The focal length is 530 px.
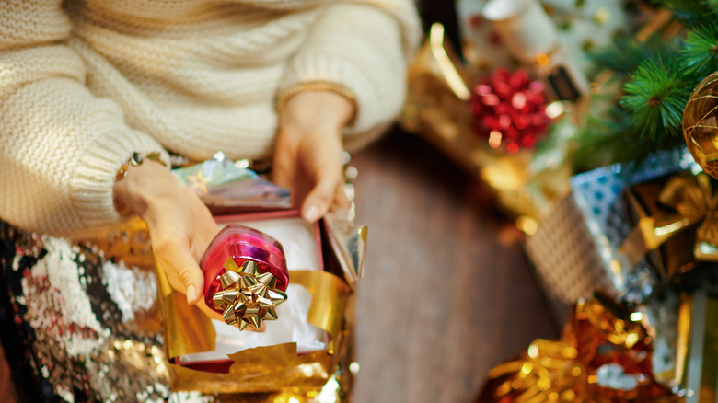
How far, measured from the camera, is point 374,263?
1.16 metres

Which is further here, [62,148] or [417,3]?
[417,3]

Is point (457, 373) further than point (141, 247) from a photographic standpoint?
Yes

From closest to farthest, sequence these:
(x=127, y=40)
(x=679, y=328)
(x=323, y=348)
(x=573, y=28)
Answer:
1. (x=323, y=348)
2. (x=127, y=40)
3. (x=679, y=328)
4. (x=573, y=28)

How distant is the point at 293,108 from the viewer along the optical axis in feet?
2.32

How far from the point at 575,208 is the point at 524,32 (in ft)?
1.09

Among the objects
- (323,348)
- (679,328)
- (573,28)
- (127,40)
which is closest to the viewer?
(323,348)

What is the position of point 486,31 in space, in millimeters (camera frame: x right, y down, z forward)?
(259, -345, 1084)

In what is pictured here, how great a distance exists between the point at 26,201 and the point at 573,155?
0.85 m

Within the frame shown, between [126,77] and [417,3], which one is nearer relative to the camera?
[126,77]

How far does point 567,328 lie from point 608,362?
0.08m

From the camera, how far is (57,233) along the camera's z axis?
1.97 ft

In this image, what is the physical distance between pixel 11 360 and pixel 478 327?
832 millimetres

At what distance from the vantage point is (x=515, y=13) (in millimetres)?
949

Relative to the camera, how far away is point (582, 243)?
93 centimetres

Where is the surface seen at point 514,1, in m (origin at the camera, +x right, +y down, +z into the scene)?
(0.28, -0.36, 0.95)

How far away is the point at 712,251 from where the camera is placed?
2.38ft

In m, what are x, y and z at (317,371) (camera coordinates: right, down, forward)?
(-0.04, 0.17, 0.53)

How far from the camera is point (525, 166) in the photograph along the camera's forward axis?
1137mm

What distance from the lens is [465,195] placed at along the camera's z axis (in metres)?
1.27

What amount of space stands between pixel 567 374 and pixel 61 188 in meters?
0.73

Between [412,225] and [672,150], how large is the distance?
58 centimetres

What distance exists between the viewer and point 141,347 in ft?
1.85
